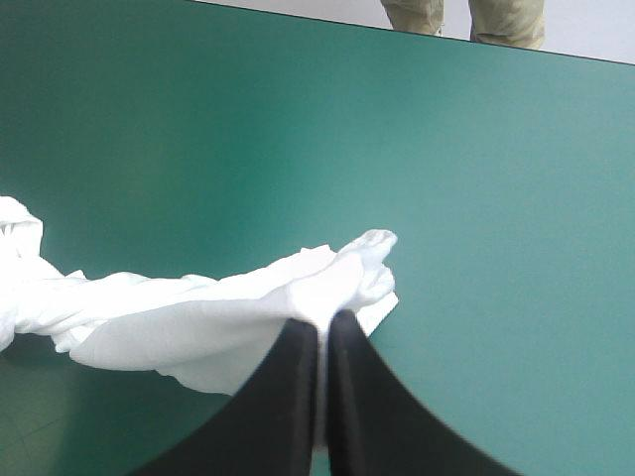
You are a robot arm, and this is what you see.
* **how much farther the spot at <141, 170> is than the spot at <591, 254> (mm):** 70
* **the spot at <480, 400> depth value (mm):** 382
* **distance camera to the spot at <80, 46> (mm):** 570
